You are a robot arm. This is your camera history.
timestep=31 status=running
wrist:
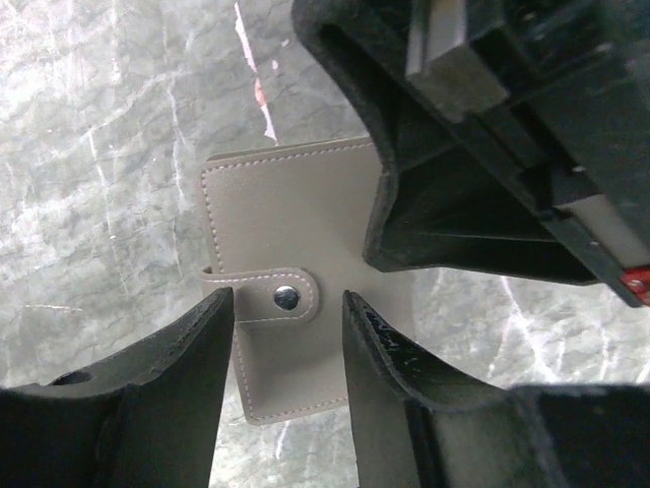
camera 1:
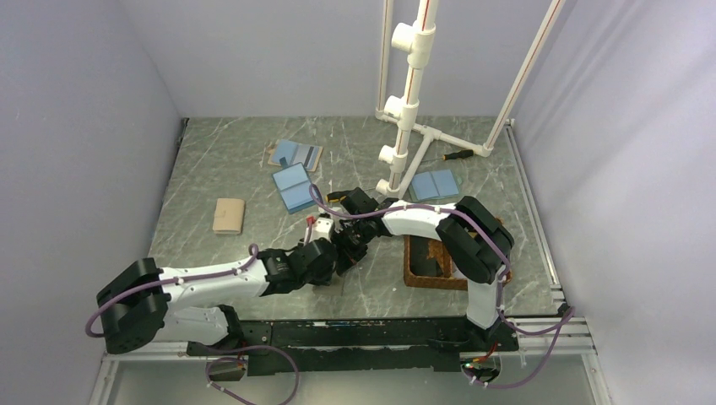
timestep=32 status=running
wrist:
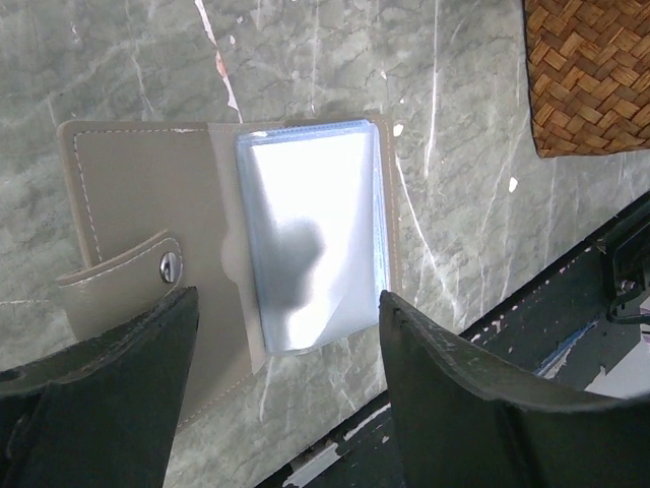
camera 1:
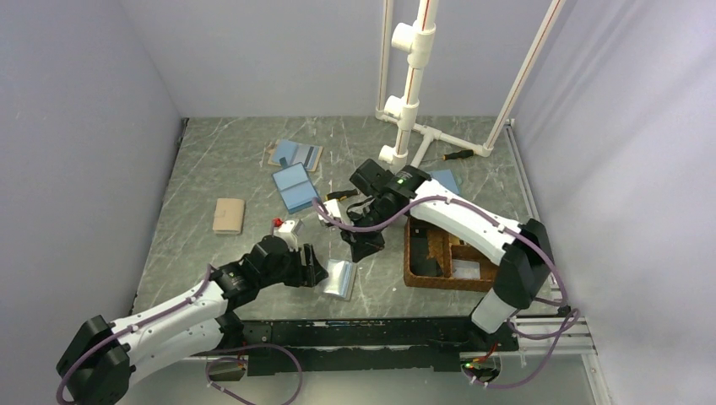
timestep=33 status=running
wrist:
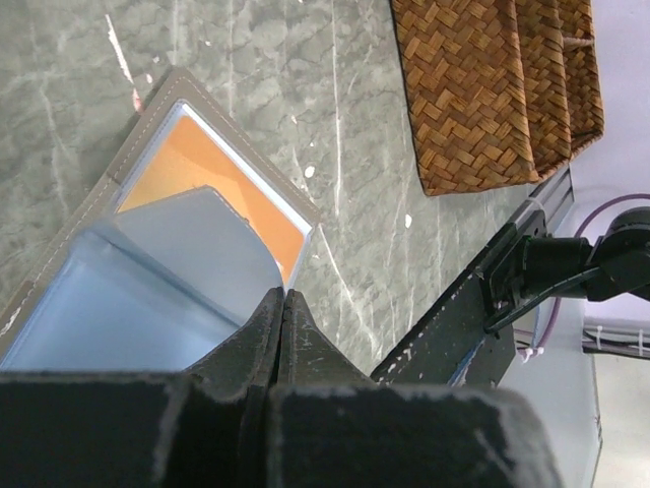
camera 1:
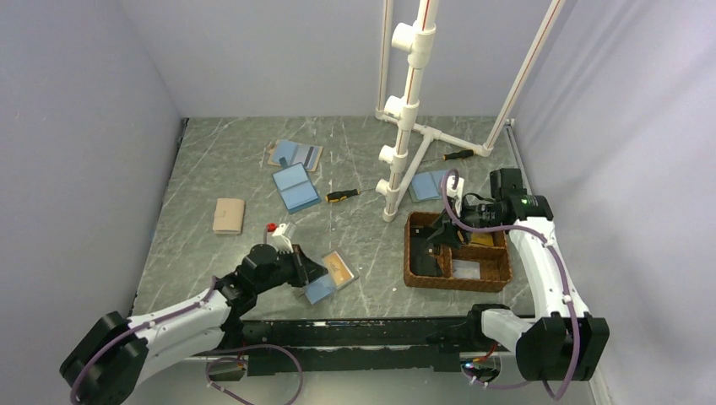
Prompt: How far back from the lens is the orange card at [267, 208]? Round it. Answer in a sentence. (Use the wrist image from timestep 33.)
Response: The orange card at [267, 208] sits about 22cm away.

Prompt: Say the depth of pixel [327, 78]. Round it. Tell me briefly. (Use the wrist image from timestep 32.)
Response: Around 21cm.

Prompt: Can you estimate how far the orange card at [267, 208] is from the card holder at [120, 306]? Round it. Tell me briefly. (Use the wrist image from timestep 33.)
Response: approx 8cm

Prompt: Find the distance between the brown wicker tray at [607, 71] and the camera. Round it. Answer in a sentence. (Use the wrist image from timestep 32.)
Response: It's about 25cm away.

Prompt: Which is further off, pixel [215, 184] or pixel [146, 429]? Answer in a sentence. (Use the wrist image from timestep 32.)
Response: My answer is pixel [215, 184].

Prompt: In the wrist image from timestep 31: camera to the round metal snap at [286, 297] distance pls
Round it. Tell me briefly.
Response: About 16cm from the camera.

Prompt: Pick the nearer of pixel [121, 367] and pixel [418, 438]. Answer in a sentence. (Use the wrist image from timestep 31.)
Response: Pixel [418, 438] is closer to the camera.

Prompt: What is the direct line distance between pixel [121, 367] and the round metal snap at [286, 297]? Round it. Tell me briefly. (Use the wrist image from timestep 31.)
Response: Approximately 8cm.

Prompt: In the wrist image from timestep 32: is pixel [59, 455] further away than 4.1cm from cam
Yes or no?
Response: Yes

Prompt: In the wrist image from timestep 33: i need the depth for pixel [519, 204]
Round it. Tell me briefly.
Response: Maybe 51cm.

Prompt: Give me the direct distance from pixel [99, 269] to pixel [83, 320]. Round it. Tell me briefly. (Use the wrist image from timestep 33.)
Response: Roughly 2cm in a straight line.

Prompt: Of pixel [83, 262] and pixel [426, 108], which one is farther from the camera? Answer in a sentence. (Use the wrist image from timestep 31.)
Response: I'd go with pixel [83, 262].

